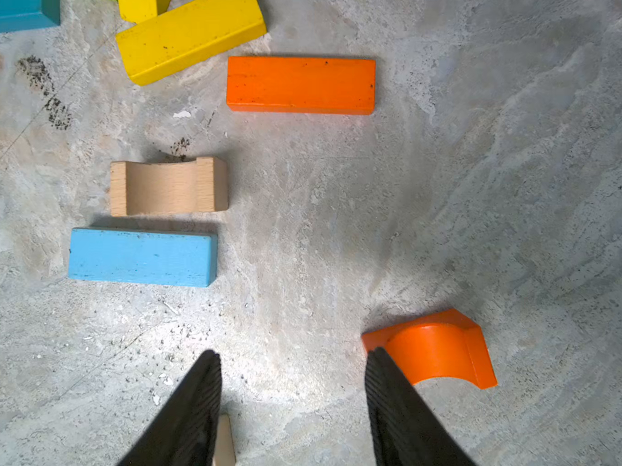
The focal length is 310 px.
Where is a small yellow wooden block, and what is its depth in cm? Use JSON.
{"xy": [219, 20], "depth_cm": 19.1}
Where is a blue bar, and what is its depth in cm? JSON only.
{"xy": [9, 2], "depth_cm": 19.7}
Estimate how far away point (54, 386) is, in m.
0.196
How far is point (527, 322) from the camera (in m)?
0.187
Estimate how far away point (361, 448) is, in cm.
18.7
